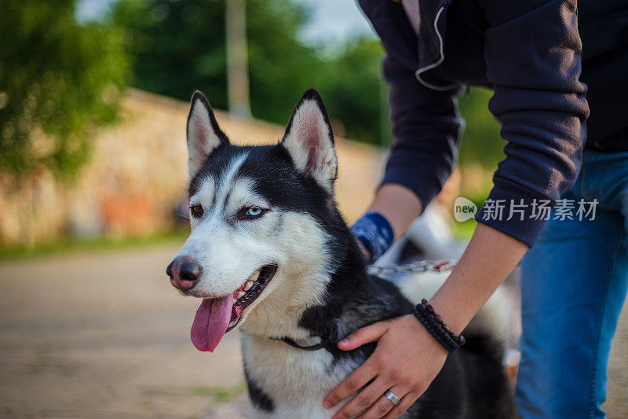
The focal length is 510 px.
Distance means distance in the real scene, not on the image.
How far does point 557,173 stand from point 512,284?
1.86 m

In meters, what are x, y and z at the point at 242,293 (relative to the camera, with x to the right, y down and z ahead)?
(-0.24, 0.29, 1.75)

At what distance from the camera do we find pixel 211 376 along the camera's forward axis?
363 cm

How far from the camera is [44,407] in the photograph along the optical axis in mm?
3033

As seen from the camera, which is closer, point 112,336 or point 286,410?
point 286,410

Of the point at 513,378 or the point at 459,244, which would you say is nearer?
the point at 513,378

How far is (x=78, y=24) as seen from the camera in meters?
10.1

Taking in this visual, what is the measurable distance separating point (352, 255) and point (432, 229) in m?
3.31

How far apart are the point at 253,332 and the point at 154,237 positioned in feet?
43.4

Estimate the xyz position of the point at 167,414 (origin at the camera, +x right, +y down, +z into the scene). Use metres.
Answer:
(-0.86, 1.20, 2.97)

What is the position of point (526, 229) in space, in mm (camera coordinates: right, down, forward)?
(636, 59, 1523)

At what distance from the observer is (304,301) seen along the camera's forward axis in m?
1.85

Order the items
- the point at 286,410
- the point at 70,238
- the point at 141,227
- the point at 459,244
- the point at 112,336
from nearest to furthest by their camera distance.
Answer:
the point at 286,410, the point at 112,336, the point at 459,244, the point at 70,238, the point at 141,227

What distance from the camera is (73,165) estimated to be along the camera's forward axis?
36.0 ft

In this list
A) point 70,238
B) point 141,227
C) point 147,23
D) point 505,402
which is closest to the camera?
point 505,402

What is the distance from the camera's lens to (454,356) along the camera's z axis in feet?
6.61

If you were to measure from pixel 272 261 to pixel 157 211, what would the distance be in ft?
45.5

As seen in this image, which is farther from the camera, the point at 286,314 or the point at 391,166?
the point at 391,166

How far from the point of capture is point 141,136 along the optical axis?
1460 centimetres

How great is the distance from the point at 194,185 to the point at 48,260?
869 centimetres

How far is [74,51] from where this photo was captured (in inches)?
398

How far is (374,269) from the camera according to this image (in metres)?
2.50

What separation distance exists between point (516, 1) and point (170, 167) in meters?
15.0
